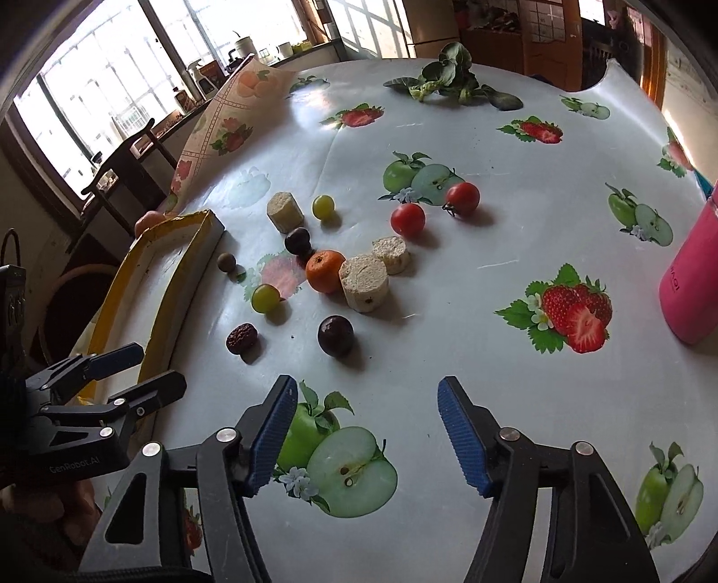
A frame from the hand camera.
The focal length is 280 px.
I need the width of the plum. In centimeters, please. Leave out the unit. -> 2.6
For the log: distance between the red date located at [242, 337] and the mandarin located at [325, 270]? In centimeters, please. Leave out the unit. -> 8.9
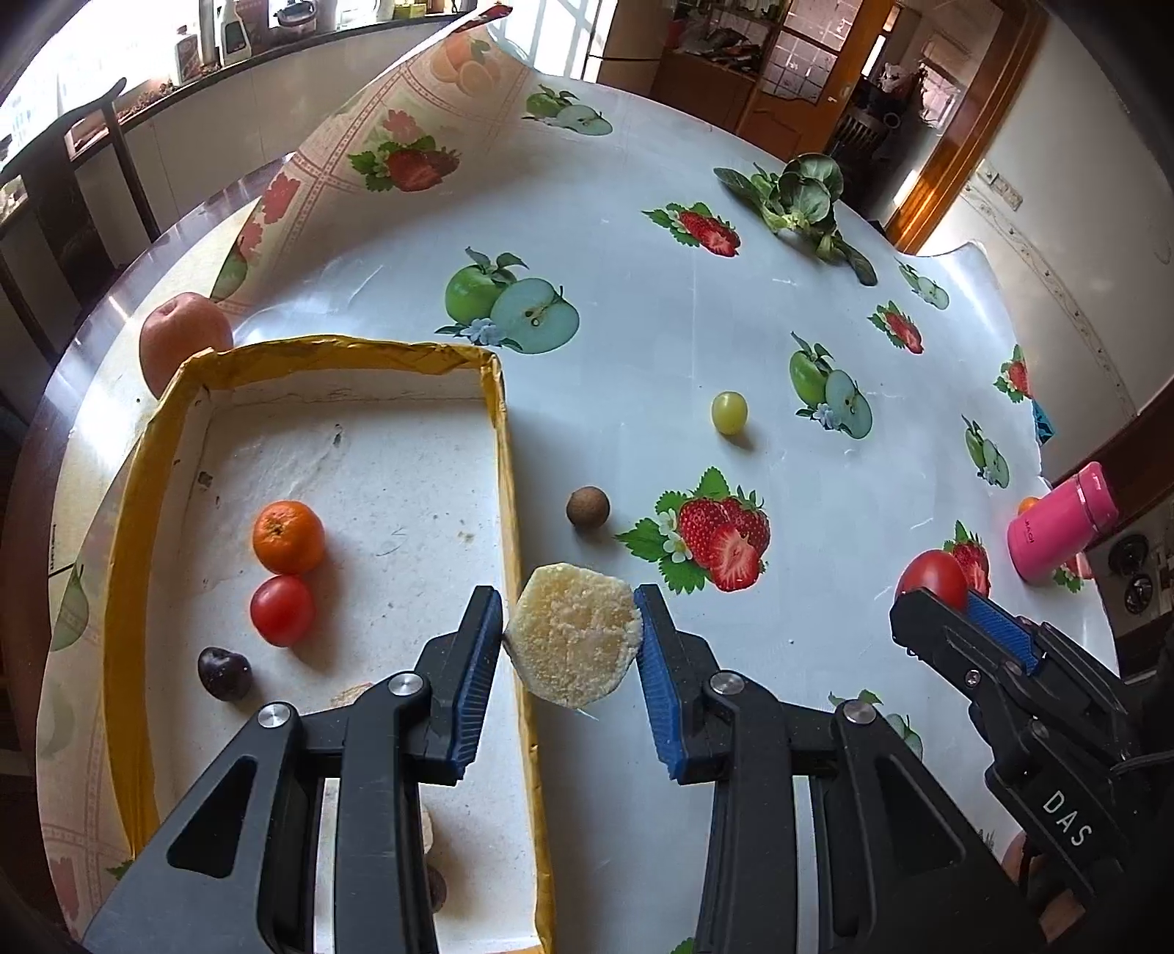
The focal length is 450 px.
I need the width of the brown round fruit. In centimeters, please. Leave out the unit. -> 2.1
For the log: distance between the brown round fruit located at [588, 506] and the dark cherry located at [224, 674]? In centimeters, please. Leave out the unit. -> 18.8
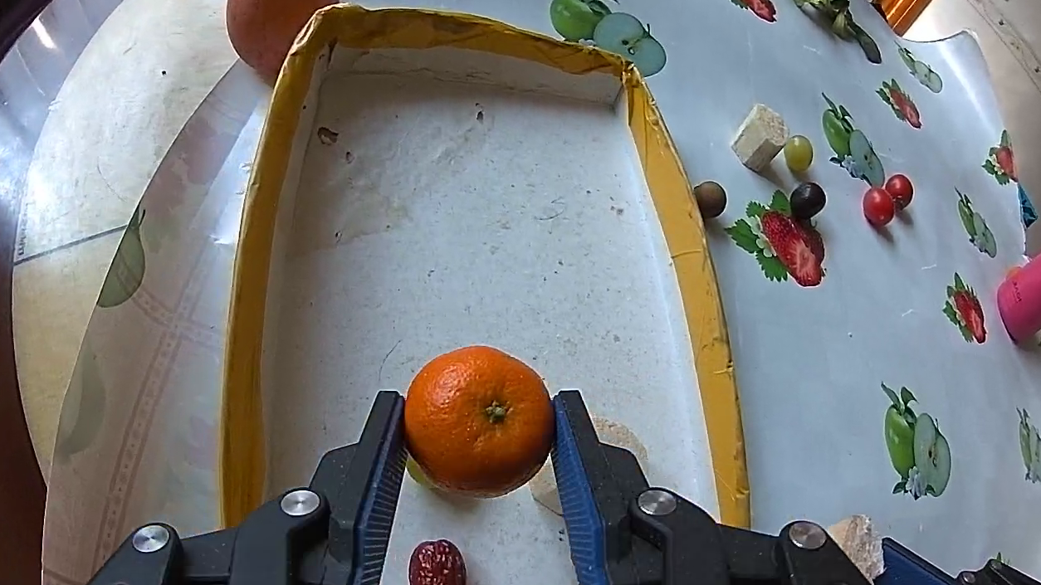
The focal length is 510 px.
I need the width of the orange mandarin. In centimeters, please. Leave out the unit. -> 3.3
For the log: distance between the large apple located at [279, 7] and the orange mandarin located at [480, 419]? In centimeters, please. Leave out the unit. -> 23.7
